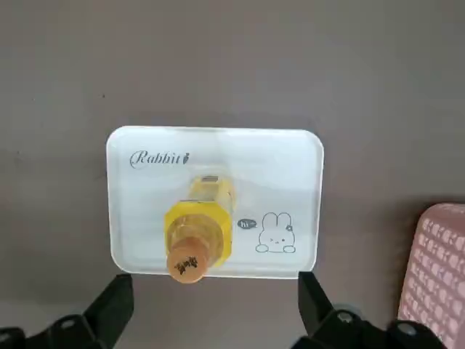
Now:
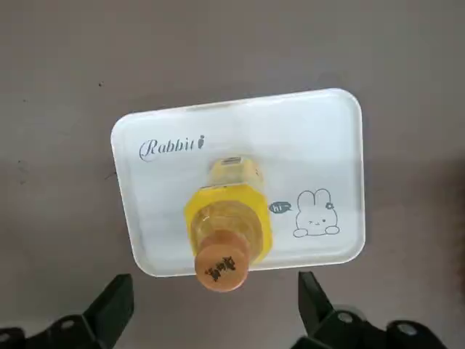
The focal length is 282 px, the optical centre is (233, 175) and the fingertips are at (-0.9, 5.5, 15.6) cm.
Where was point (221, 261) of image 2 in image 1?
[187, 260]
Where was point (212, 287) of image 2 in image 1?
[177, 278]
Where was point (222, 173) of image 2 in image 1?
[200, 189]
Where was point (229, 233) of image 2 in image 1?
[197, 239]
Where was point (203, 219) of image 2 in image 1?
[178, 226]
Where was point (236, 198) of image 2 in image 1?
[206, 213]
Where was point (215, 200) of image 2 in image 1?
[189, 212]
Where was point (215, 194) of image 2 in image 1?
[190, 207]
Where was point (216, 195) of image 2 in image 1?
[191, 209]
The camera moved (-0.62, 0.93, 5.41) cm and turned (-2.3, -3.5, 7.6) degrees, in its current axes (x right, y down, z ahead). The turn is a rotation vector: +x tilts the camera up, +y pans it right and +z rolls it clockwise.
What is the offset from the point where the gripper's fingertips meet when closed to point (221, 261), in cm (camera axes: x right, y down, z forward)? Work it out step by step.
Match in image 1: (187, 260)
Lens distortion: small
With the camera's turn undone = (187, 260) rotated by (2.3, 3.5, -7.6) degrees = (216, 251)
Shift in y = 251 − 261 = -10 px
Pixels from centre = 251 − 175 = 76 px
Depth = (focal length × move down − pixels from centre × move ahead) ÷ shift = (282 × 0.93 − 76 × 5.41) ÷ (-10) = (262.26 − 411.16) ÷ (-10) = -148.9 ÷ (-10) = 14.9 cm
Right of the camera = (x − centre x) × depth ÷ focal length = (221 − 233) × 14.9 ÷ 282 = -0.6 cm
Down from the camera = (y − centre y) × depth ÷ focal length = (261 − 175) × 14.9 ÷ 282 = 4.5 cm
Offset = (right, down, depth) − fingertips = (-0.6, 4.5, 14.9) − (-0.9, 5.5, 15.6) = (0.3, -1.0, -0.7) cm
Between the fingers? yes
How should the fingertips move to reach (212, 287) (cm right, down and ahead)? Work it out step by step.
Match in image 1: (177, 278)
Lens distortion: small
With the camera's turn undone = (177, 278) rotated by (2.3, 3.5, -7.6) degrees = (208, 270)
Shift in y = 270 − 287 = -17 px
Pixels from centre = 270 − 175 = 95 px
Depth = (focal length × move down − pixels from centre × move ahead) ÷ shift = (282 × 0.93 − 95 × 5.41) ÷ (-17) = (262.26 − 513.95) ÷ (-17) = -251.69 ÷ (-17) = 14.8 cm
Right of the camera = (x − centre x) × depth ÷ focal length = (212 − 233) × 14.8 ÷ 282 = -1.1 cm
Down from the camera = (y − centre y) × depth ÷ focal length = (287 − 175) × 14.8 ÷ 282 = 5.9 cm
Offset = (right, down, depth) − fingertips = (-1.1, 5.9, 14.8) − (-0.9, 5.5, 15.6) = (-0.2, 0.4, -0.8) cm
Between the fingers? yes
